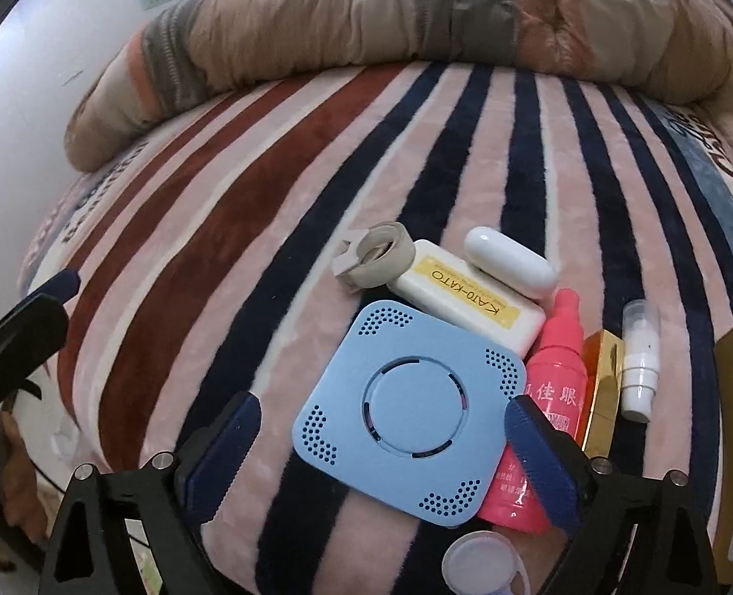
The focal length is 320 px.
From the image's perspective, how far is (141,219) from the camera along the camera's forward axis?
30.0 cm

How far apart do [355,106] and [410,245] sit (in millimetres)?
273

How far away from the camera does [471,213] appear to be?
200mm

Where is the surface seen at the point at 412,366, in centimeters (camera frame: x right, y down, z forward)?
(1.8, 2.8, 12.5)

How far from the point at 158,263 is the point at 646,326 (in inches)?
14.12

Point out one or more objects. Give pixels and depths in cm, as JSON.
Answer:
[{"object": "bed", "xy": [328, 175], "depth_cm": 25.6}]

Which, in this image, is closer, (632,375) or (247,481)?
(632,375)

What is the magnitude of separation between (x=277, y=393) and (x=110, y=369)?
0.165 metres

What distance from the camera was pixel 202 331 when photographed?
0.617ft

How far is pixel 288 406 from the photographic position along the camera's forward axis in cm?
15.2

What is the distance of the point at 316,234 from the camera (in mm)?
216

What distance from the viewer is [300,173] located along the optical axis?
0.267 m

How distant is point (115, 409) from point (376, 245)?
0.737ft

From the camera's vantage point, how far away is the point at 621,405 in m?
0.110

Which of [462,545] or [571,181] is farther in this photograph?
[571,181]

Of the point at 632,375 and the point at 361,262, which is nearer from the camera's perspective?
the point at 632,375

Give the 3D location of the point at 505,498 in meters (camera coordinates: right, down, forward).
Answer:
(0.050, 0.073, 0.090)

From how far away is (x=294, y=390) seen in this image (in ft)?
0.511
